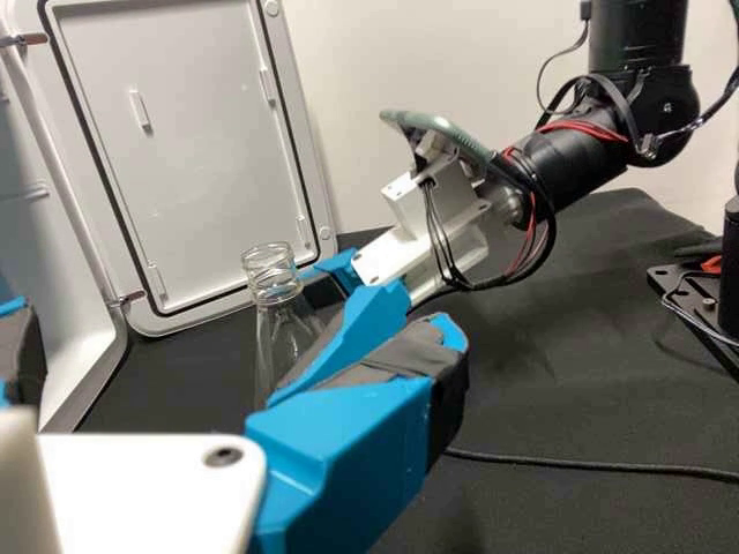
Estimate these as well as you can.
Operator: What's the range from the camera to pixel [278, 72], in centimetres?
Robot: The camera is 58.6 centimetres from pixel [278, 72].
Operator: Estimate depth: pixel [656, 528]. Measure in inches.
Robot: Pixel [656, 528] sits about 9.9 inches away.
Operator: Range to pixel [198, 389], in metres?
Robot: 0.463 metres from the camera.
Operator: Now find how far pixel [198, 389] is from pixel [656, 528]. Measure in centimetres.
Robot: It's about 35.9 centimetres.
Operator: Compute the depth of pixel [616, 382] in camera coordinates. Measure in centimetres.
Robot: It's roughly 35.7 centimetres from the lens.
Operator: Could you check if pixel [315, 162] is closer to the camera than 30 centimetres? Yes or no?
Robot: no
